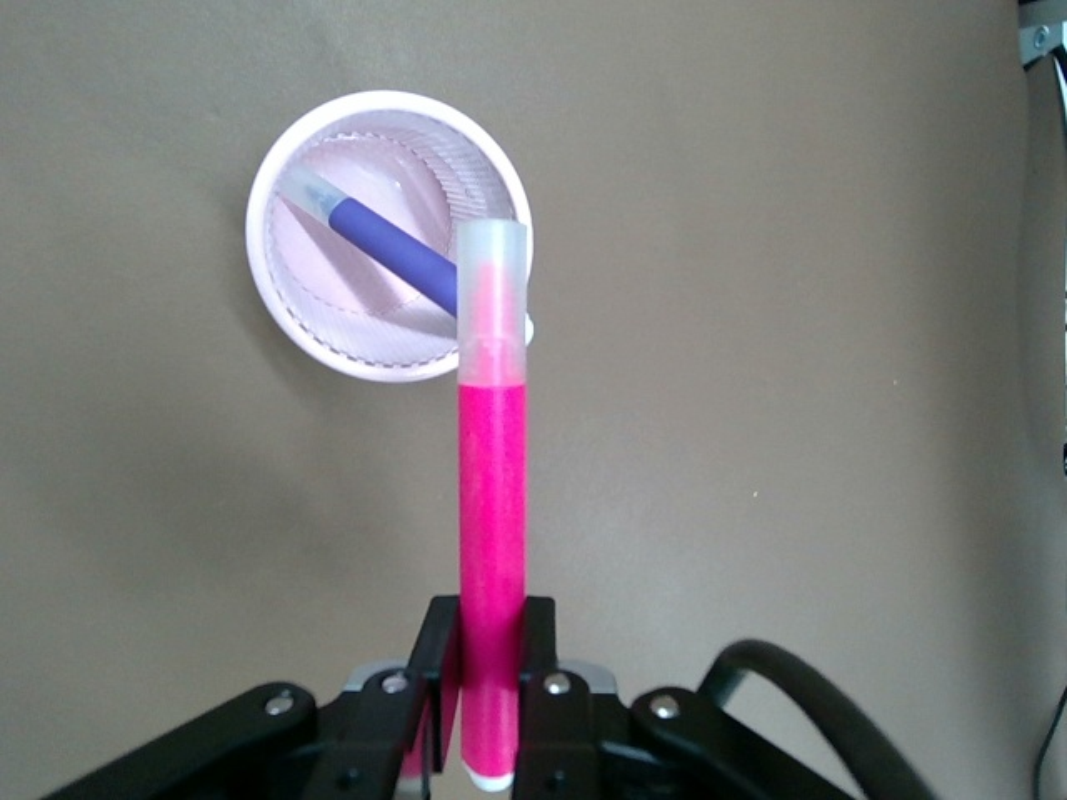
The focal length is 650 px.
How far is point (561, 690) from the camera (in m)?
0.12
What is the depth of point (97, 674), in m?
0.31
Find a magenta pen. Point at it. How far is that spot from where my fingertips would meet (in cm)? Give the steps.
Where the fingertips would meet: at (495, 637), depth: about 16.4 cm
Magenta pen: at (490, 245), depth: about 14.2 cm
Ahead = object depth - fingertip depth = 14.2 - 16.4 = -2.2 cm
Right of the fingertips: about 0.1 cm
Down from the fingertips: about -9.4 cm
Total distance = sqrt(ahead^2 + right^2 + down^2) = sqrt((-2.2)^2 + 0.1^2 + (-9.4)^2) = 9.7 cm
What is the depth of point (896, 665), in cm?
56.5
